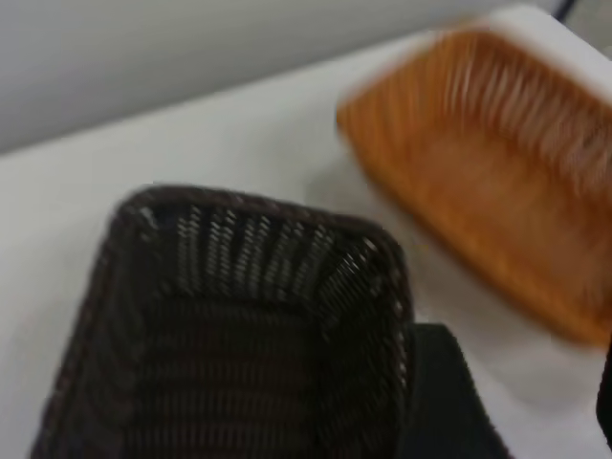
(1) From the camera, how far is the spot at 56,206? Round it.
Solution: About 54 centimetres from the camera.
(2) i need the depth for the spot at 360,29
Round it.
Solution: It's 80 centimetres away.
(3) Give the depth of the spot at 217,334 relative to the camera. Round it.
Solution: The camera is 49 centimetres from the spot at 217,334.
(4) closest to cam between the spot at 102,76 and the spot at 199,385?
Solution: The spot at 199,385 is nearer.
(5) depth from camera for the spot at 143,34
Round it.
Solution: Close to 63 centimetres.
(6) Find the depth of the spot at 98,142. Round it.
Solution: The camera is 59 centimetres from the spot at 98,142.
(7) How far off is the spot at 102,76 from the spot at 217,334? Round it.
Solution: It's about 34 centimetres.
